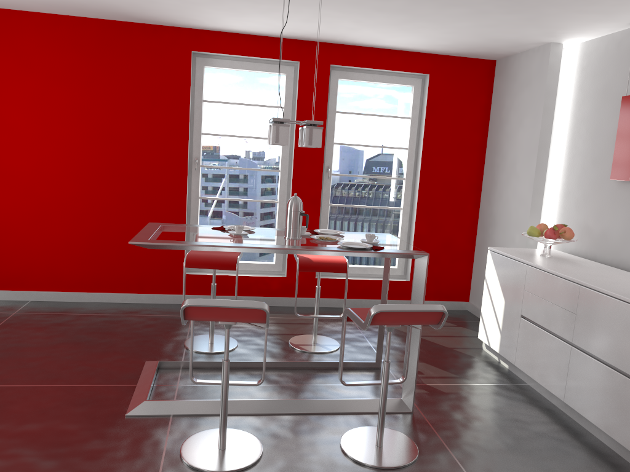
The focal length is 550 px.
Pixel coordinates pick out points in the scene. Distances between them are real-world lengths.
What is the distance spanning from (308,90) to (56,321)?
121 inches

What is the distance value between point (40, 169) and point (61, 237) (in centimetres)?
65

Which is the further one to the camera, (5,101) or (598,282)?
(5,101)

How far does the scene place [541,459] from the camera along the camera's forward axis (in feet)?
9.59

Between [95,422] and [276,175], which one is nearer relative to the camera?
[95,422]

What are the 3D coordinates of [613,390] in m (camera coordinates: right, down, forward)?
(1.65, 0.86, 3.03)

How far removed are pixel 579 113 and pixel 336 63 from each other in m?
2.21

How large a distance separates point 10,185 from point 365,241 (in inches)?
136

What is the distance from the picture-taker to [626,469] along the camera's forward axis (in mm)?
2878

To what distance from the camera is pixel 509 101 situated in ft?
17.1

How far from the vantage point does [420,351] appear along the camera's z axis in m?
4.46

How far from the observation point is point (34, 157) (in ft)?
16.2

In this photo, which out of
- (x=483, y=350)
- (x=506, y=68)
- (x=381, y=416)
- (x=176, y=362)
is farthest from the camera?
(x=506, y=68)

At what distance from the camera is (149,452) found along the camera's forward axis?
2737 millimetres

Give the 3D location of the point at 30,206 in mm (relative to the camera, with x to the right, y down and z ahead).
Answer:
(-2607, -273, 4999)

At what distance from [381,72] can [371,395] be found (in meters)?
3.28

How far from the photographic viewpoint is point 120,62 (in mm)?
4934

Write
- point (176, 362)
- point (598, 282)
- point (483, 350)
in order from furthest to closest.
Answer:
point (483, 350)
point (176, 362)
point (598, 282)

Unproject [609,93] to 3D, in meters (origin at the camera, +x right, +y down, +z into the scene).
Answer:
(2.24, -1.09, 4.15)

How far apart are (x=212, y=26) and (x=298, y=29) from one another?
776 mm

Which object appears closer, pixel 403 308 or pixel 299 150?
pixel 403 308

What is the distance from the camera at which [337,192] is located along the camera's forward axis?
557cm

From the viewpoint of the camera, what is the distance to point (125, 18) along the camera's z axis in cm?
476
